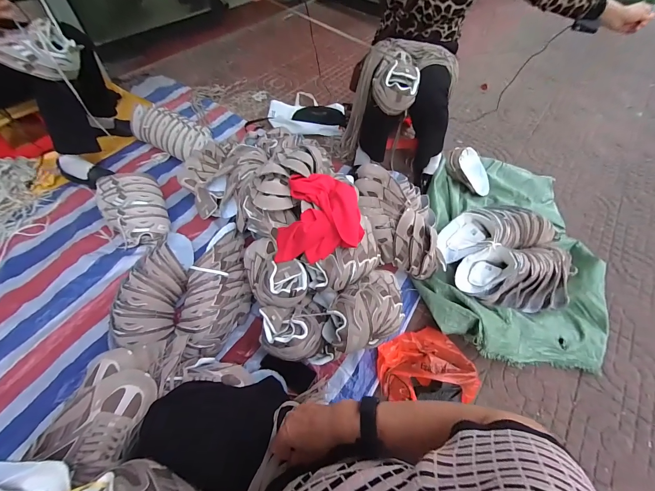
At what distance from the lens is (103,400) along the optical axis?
517 millimetres

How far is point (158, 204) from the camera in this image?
1.072 meters

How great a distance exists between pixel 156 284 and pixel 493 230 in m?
1.106

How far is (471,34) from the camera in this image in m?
2.103

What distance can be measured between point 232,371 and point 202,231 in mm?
610

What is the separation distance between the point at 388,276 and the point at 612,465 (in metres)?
0.778

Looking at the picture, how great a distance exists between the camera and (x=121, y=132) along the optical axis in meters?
1.376

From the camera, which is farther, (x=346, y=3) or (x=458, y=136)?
(x=346, y=3)

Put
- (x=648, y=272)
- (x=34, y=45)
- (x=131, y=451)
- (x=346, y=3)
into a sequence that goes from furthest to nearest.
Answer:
(x=346, y=3)
(x=648, y=272)
(x=34, y=45)
(x=131, y=451)

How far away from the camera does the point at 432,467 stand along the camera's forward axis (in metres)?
0.249

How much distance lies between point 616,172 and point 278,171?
176.2 centimetres

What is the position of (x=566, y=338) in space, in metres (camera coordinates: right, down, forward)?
(0.779, 0.303, 0.950)

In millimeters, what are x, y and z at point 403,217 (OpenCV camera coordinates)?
(239, -89, 923)

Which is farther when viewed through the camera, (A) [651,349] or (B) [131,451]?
(A) [651,349]

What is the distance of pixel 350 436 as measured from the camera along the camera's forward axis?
0.380 m

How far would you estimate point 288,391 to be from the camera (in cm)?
80.1

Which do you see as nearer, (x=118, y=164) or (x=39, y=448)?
(x=39, y=448)

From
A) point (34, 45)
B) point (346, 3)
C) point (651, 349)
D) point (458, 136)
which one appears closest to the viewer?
point (34, 45)

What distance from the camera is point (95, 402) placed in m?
0.511

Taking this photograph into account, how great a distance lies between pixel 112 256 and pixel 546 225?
1.553 m

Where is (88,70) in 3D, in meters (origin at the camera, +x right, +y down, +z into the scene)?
(-0.844, -0.618, 1.030)

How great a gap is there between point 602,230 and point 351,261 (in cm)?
125.7

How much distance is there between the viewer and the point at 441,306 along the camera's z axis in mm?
924
